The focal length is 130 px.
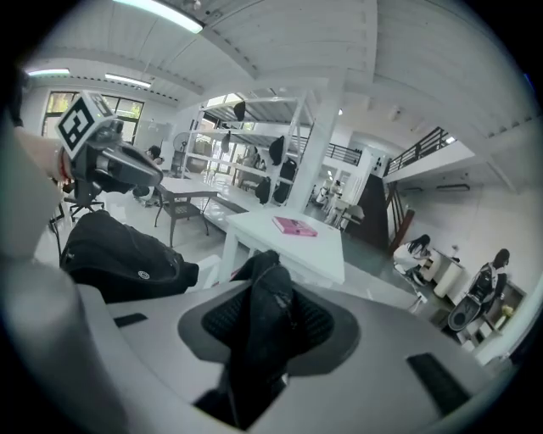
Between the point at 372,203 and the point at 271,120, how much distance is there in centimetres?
443.2

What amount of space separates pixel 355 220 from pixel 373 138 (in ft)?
19.153

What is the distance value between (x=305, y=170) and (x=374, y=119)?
631.0cm

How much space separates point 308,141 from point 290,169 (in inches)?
33.40

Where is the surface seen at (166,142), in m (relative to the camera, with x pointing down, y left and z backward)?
(-2.583, 3.692, -3.256)

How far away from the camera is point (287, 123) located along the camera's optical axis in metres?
1.638

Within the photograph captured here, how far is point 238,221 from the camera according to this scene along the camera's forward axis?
617mm

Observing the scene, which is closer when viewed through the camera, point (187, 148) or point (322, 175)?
point (187, 148)

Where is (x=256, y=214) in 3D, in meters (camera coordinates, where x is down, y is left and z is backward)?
(-0.016, 0.107, -0.789)

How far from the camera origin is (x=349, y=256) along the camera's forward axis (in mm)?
1935

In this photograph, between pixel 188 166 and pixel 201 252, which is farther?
pixel 188 166

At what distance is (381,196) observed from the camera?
4.221 m

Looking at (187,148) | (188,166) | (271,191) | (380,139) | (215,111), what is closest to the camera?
(271,191)

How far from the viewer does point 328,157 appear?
6.186 m

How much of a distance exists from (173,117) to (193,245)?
4.935 meters

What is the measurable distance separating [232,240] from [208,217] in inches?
54.15

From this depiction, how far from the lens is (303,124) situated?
1.512 metres

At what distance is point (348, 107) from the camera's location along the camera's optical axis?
13.759ft

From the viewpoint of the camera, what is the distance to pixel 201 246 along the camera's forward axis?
145.6 centimetres

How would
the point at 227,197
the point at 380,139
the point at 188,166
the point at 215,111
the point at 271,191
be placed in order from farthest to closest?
the point at 380,139
the point at 188,166
the point at 215,111
the point at 227,197
the point at 271,191

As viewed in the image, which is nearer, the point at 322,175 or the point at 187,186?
the point at 187,186

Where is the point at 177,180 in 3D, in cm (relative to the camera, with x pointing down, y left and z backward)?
(-50.2, 128.7, -144.0)

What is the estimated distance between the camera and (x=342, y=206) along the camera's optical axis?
3.071m
